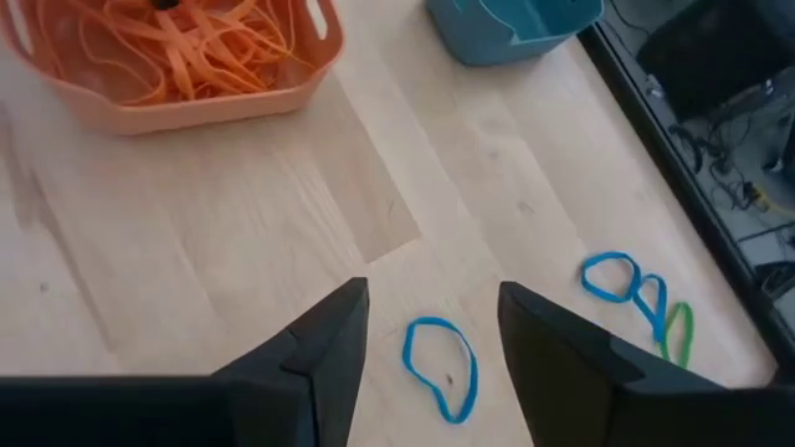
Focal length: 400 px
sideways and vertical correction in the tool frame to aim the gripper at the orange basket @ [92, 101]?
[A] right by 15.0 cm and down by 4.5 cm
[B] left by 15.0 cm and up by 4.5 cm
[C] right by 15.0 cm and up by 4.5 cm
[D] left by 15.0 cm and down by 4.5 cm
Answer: B
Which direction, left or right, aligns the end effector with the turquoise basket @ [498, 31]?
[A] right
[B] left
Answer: A
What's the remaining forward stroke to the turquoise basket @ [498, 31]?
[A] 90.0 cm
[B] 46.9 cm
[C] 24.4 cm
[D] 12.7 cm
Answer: C
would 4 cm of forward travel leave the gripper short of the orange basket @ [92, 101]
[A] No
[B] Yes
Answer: B
